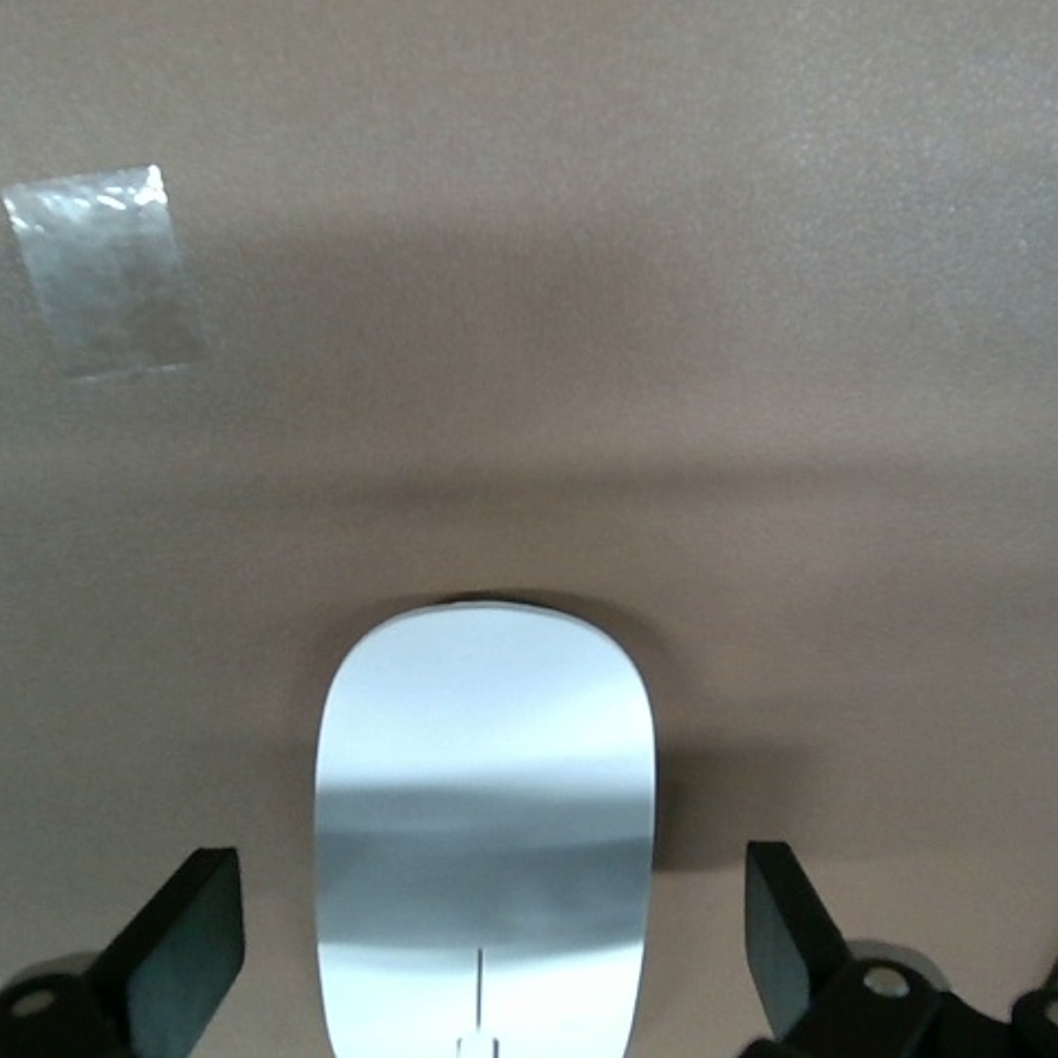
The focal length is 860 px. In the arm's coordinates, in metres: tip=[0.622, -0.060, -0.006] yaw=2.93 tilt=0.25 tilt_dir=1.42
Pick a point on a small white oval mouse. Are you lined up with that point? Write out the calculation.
Small white oval mouse: at (488, 770)
Going straight down, the gripper lands at: (497, 861)
Error right in the image ≈ -0.001 m
Error up in the image ≈ 0.027 m
Image right, in the arm's axes = (cos(yaw), sin(yaw)) = (cos(2.93), sin(2.93)) = (-0.978, 0.210)
Image up, in the arm's axes = (-sin(yaw), cos(yaw)) = (-0.210, -0.978)
Move = error right * image right + error up * image up = -0.001 * (-0.978, 0.210) + 0.027 * (-0.210, -0.978) = (-0.005, -0.027) m
Target = tip + move = (0.622, -0.060) + (-0.005, -0.027) = (0.617, -0.087) m
Distance to move = sqrt((-0.005)^2 + (-0.027)^2) = 0.027 m
Lined up (within 0.02 m)? 0.027 >= 0.02, so no
